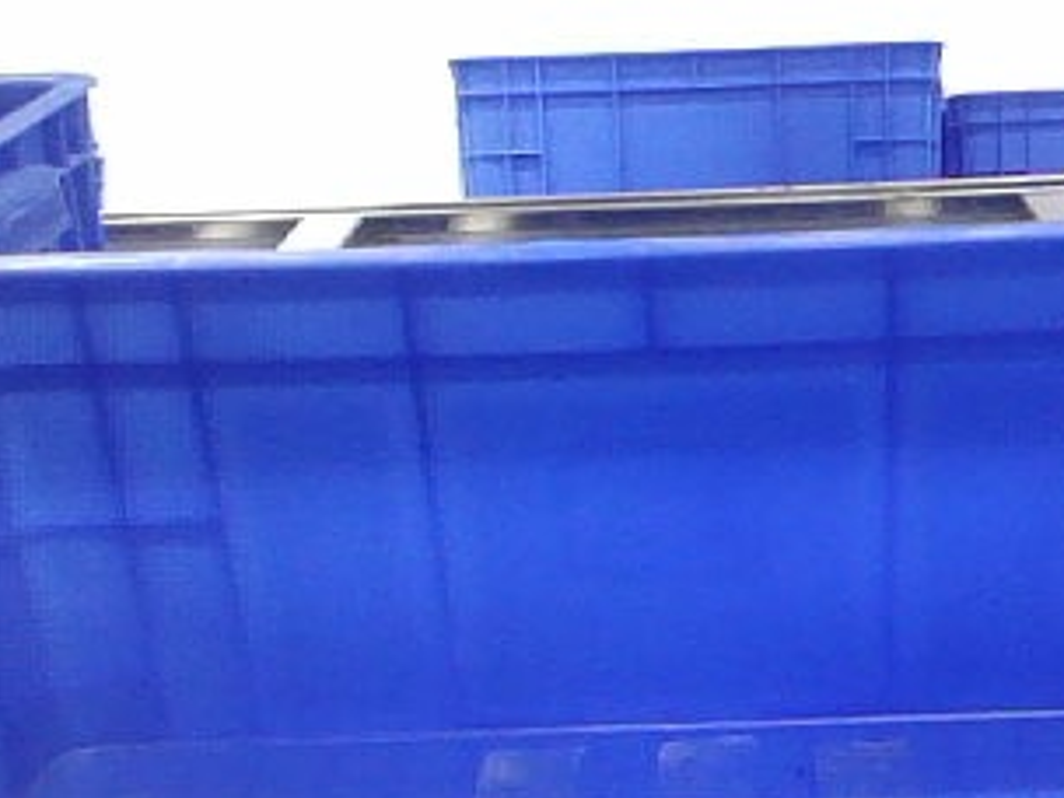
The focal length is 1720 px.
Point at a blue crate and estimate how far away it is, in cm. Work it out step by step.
Position in the image: (831, 110)
Edges: (458, 128), (938, 110)
Span in pixels = sqrt((938 - 458)^2 + (128 - 110)^2) = 480 px
Real span: about 42.5 cm
Distance from the camera = focal length * real span / span in pixels = 1720 * 42.5 / 480 = 152.3 cm
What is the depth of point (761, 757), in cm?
53.7
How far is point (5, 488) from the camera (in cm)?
51.3
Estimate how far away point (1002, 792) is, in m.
0.516
